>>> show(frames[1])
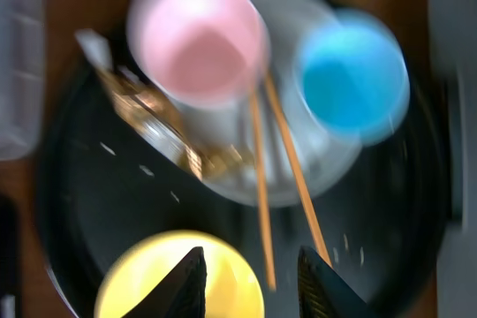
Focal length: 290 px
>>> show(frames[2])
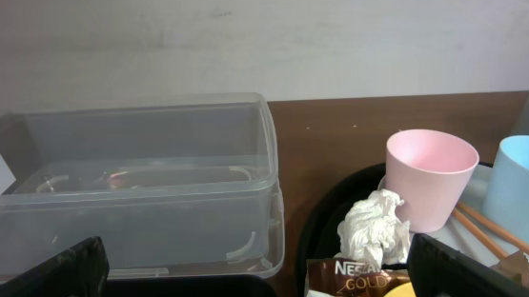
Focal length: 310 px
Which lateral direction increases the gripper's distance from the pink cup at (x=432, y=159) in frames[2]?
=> left
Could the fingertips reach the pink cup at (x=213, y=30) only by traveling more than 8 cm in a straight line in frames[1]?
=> yes
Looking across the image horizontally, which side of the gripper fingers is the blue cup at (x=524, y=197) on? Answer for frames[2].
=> right
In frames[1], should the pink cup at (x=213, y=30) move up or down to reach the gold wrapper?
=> down
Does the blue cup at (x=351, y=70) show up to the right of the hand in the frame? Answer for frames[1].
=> yes
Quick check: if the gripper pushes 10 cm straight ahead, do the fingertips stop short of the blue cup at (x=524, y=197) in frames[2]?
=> yes
